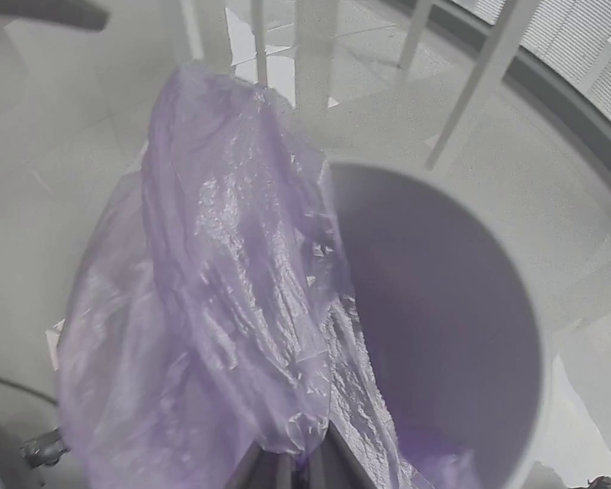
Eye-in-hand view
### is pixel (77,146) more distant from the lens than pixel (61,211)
Yes

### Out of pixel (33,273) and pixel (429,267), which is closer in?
Pixel (429,267)

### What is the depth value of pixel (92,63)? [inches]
25.5 inches

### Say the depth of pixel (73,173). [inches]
18.8 inches

